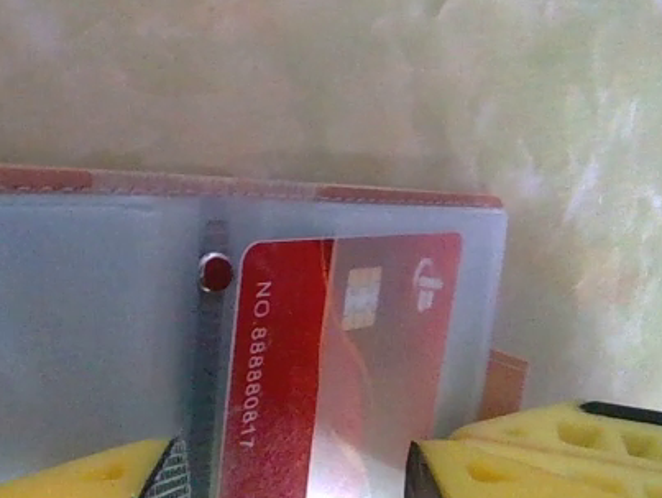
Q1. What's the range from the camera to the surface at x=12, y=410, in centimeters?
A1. 8.2 centimeters

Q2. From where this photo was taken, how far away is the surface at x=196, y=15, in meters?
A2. 0.100 meters

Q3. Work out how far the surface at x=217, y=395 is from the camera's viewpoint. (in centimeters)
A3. 10.1 centimeters

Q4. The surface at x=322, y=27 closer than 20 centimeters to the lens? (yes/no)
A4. Yes

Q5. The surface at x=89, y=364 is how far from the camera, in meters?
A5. 0.089 meters

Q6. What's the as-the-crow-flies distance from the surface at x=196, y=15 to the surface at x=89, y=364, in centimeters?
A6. 5.6 centimeters

